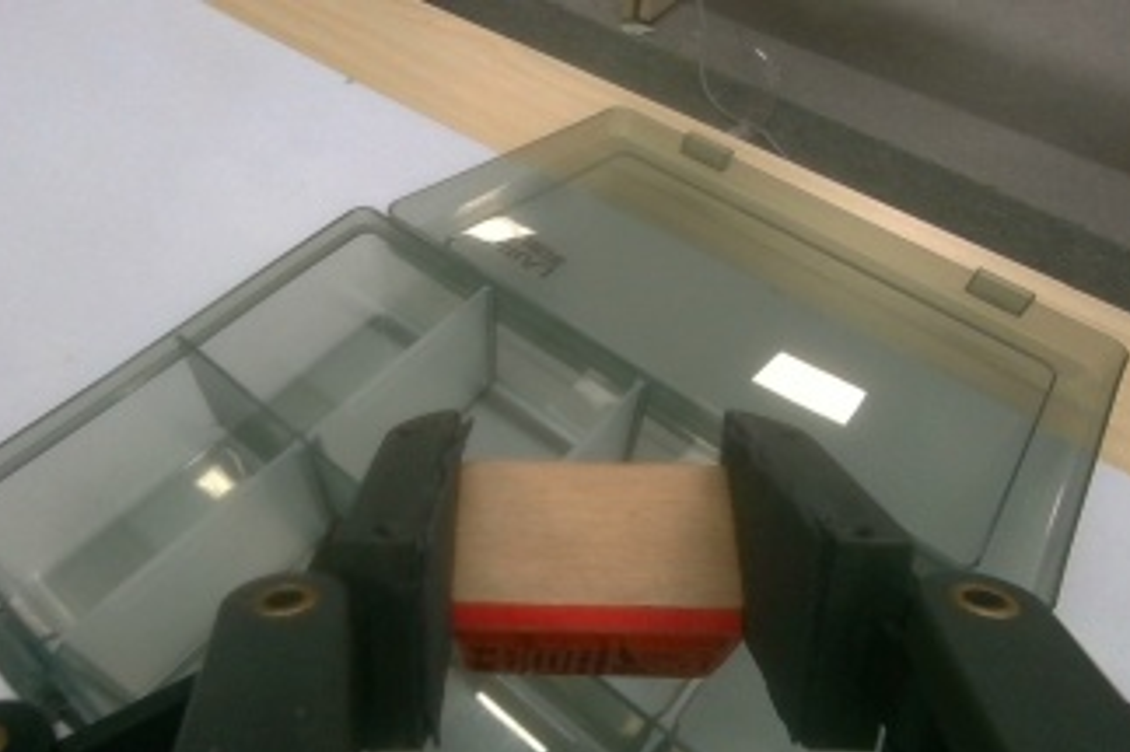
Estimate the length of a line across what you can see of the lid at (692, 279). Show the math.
Actual size: about 22.0 cm
Edges: (472, 168), (1087, 479)
Size in pixels = sqrt((1087 - 472)^2 + (479 - 168)^2) = 689 px
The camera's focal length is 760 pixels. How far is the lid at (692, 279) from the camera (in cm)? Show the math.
Depth = focal length * actual size / size in pixels = 760 * 22.0 / 689 = 24.3 cm
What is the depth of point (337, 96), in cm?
31.8
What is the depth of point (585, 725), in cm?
17.7
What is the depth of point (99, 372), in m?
0.23
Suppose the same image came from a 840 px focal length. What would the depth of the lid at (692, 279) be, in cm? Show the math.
Depth = focal length * actual size / size in pixels = 840 * 22.0 / 689 = 26.8 cm
